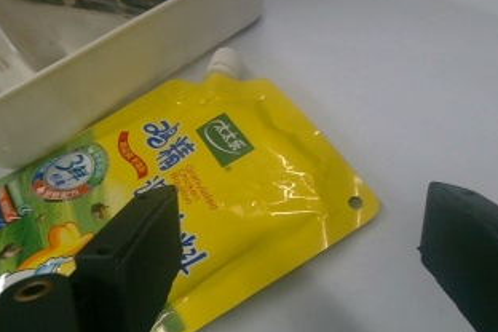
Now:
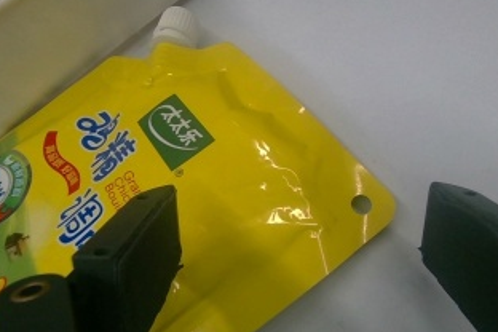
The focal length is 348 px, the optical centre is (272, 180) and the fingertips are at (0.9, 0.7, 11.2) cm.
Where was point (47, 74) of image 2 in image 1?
[121, 87]
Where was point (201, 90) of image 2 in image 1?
[244, 111]
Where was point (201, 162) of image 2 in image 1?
[244, 163]
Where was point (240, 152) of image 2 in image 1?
[272, 159]
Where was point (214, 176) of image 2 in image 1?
[253, 174]
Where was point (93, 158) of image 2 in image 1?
[157, 154]
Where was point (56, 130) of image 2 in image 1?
[128, 130]
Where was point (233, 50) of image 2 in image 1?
[269, 84]
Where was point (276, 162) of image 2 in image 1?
[298, 167]
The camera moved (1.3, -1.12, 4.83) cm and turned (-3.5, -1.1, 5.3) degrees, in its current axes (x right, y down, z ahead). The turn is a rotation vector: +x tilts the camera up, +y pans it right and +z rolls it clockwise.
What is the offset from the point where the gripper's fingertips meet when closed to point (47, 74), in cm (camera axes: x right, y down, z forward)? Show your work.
Same point in image 1: (121, 87)
Lens distortion: small
With the camera's turn undone = (121, 87) rotated by (3.5, 1.1, -5.3) degrees = (117, 79)
Parallax in x = 117 − 47 = 70 px
Pixels from centre = 117 − 272 = -155 px
Depth = (focal length × move right − pixels from centre × move ahead) ÷ parallax = (348 × 1.3 − (-155) × 4.83) ÷ 70 = (452.4 − (-748.65)) ÷ 70 = 1201.05 ÷ 70 = 17.2 cm
Right of the camera ≈ -11.3 cm
Down from the camera ≈ -5.3 cm
From the fingertips = (right, down, depth) − fingertips = (-11.3, -5.3, 17.2) − (0.9, 0.7, 11.2) = (-12.2, -6.0, 6.0) cm
Would closing now pinch that exact spot? no
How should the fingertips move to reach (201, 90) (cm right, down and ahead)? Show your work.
Same point in image 1: (244, 111)
Lens distortion: small
With the camera's turn undone = (244, 111) rotated by (3.5, 1.1, -5.3) degrees = (243, 91)
Parallax in x = 243 − 201 = 42 px
Pixels from centre = 243 − 272 = -29 px
Depth = (focal length × move right − pixels from centre × move ahead) ÷ parallax = (348 × 1.3 − (-29) × 4.83) ÷ 42 = (452.4 − (-140.07)) ÷ 42 = 592.47 ÷ 42 = 14.1 cm
Right of the camera = (x − centre x) × depth ÷ focal length = (201 − 272) × 14.1 ÷ 348 = -2.9 cm
Down from the camera = (y − centre y) × depth ÷ focal length = (90 − 180) × 14.1 ÷ 348 = -3.6 cm
From the fingertips = (right, down, depth) − fingertips = (-2.9, -3.6, 14.1) − (0.9, 0.7, 11.2) = (-3.8, -4.3, 2.9) cm
Would closing now pinch that exact spot? no
